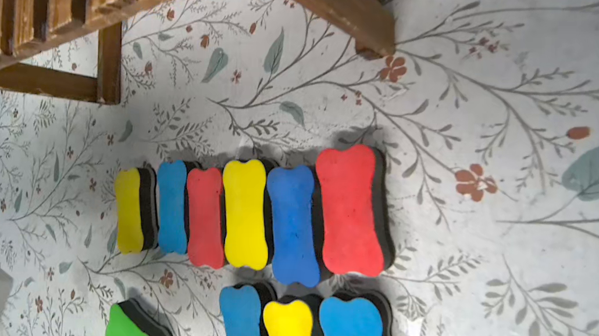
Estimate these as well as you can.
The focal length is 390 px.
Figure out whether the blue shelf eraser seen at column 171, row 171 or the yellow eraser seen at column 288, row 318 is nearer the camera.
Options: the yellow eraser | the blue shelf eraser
the yellow eraser
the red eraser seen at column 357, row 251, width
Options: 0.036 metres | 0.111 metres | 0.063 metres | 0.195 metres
0.036 metres
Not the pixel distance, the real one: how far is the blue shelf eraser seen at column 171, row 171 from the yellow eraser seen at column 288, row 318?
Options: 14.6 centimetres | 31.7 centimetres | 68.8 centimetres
14.6 centimetres
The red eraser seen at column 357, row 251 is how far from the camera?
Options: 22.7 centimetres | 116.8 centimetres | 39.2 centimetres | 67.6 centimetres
22.7 centimetres
